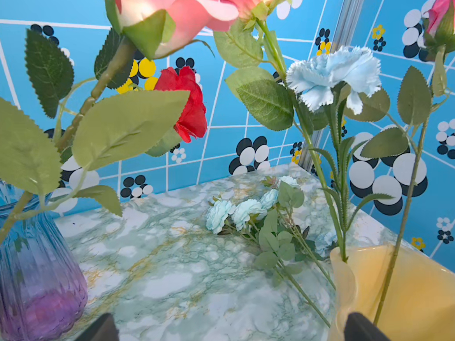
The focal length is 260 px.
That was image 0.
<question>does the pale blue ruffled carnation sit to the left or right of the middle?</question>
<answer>right</answer>
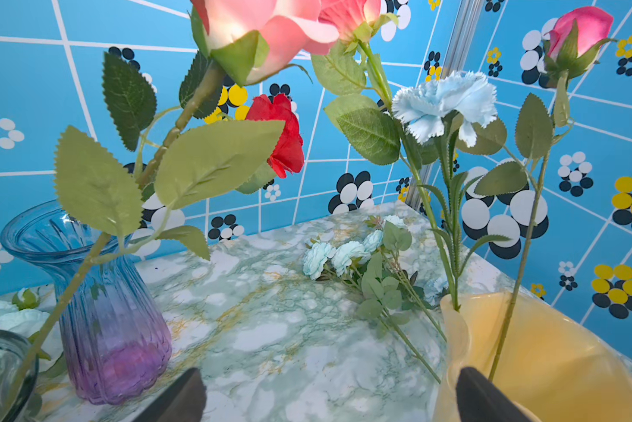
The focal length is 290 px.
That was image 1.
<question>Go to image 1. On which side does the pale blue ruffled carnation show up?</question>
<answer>right</answer>
